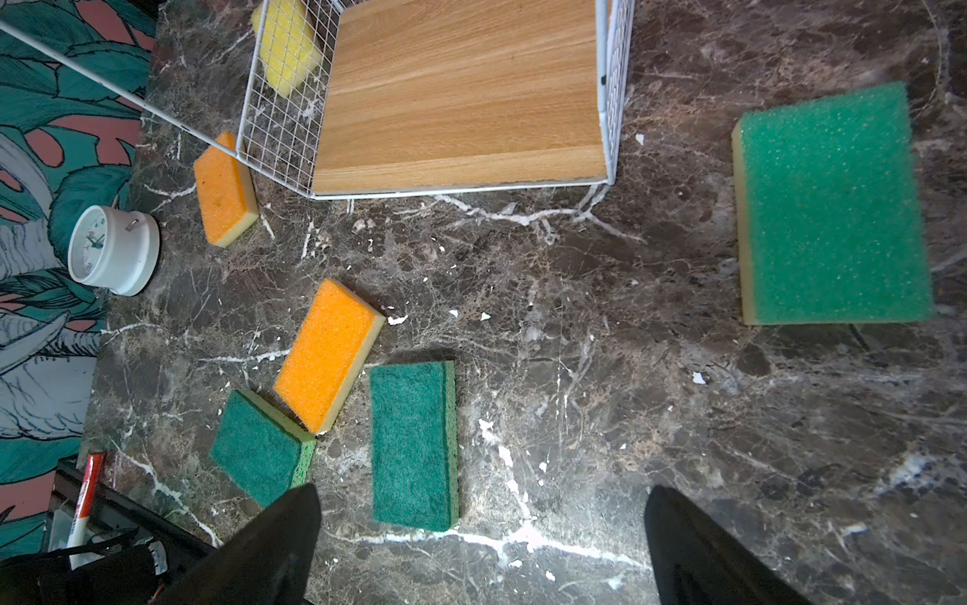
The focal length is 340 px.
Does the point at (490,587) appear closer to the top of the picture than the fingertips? No.
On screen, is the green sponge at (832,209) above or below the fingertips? The green sponge at (832,209) appears above the fingertips in the picture.
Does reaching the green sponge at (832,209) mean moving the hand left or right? From the hand's current position, the green sponge at (832,209) is to the right.
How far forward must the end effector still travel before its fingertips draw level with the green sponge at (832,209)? Measured along the approach axis, the fingertips are short of the green sponge at (832,209) by 5in.
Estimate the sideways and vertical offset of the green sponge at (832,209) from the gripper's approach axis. Aligning the claw with the green sponge at (832,209) in the tool frame takes 7in to the right and 2in up.
